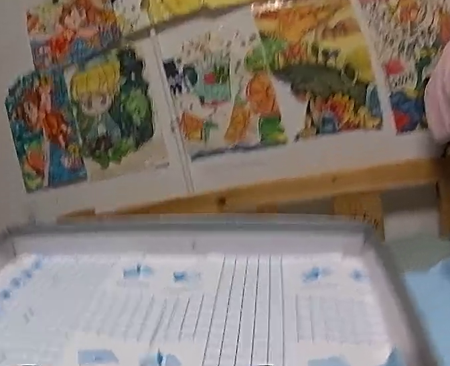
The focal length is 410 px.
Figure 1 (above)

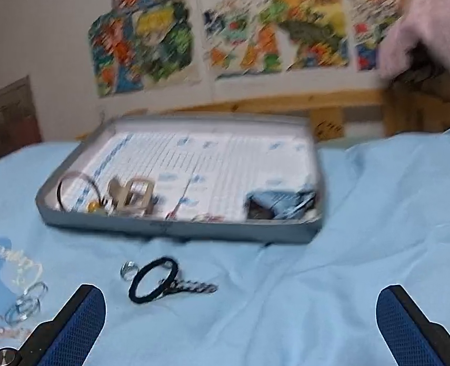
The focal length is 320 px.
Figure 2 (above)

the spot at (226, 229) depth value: 31.8cm
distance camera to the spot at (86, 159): 47.4cm
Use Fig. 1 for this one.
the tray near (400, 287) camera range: 25.2cm
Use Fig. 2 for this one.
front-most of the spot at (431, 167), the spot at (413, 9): the spot at (431, 167)
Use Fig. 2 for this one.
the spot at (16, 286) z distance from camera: 28.5cm
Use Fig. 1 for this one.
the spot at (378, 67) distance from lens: 94.5cm
